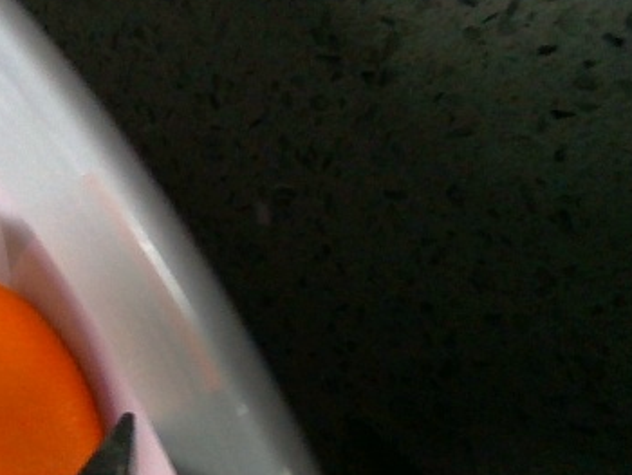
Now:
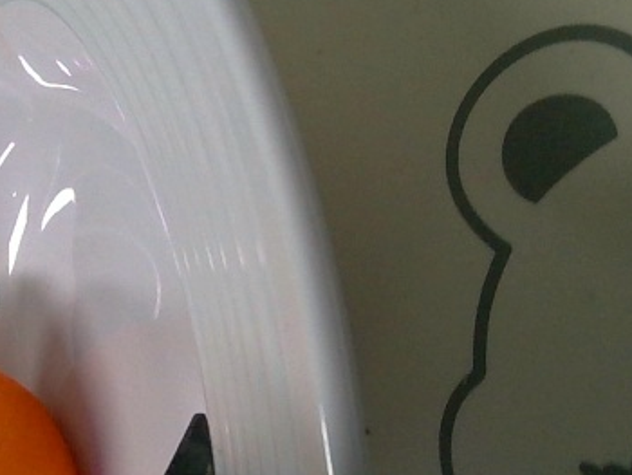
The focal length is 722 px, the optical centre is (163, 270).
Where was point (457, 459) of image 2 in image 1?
out of view
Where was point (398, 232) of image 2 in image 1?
out of view
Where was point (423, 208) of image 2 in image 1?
out of view
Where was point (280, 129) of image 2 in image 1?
moved
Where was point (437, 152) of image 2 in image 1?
out of view
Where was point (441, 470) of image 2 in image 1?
out of view
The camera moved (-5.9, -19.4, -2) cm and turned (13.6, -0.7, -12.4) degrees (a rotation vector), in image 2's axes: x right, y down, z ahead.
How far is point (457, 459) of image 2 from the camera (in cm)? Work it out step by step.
In image 1: out of view, so can't triangulate
Depth by eye ≈ 12.3 cm
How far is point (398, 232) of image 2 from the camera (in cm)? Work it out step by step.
In image 1: out of view, so can't triangulate
Depth by eye ≈ 12.9 cm
